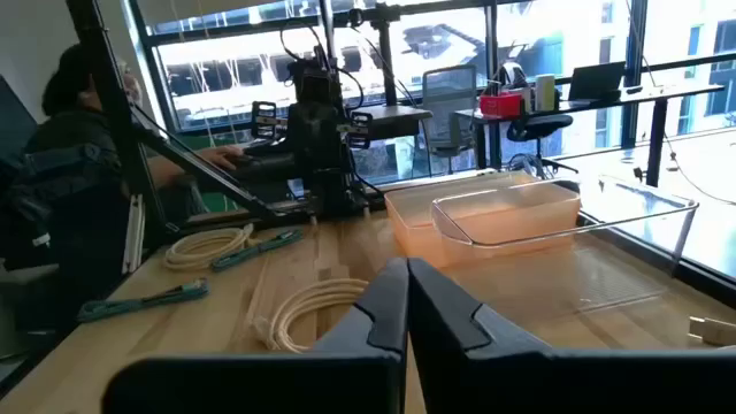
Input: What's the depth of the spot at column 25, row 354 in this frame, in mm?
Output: 425 millimetres
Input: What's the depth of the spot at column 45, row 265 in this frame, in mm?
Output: 727 millimetres
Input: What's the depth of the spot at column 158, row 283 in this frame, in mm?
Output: 580 millimetres
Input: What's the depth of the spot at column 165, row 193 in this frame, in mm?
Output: 811 millimetres
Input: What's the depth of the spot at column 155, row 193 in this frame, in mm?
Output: 712 millimetres
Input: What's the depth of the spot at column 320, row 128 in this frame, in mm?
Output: 558 millimetres
